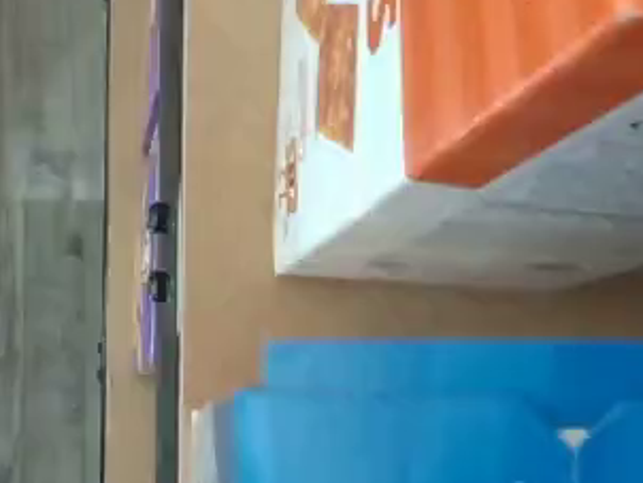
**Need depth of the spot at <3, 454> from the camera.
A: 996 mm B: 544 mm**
A

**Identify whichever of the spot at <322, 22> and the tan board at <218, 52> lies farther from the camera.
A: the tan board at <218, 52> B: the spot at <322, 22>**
A

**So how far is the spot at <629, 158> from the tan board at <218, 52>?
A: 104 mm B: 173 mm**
B

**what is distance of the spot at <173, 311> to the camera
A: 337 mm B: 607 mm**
A

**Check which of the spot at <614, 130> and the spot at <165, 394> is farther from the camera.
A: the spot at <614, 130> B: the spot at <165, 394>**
B

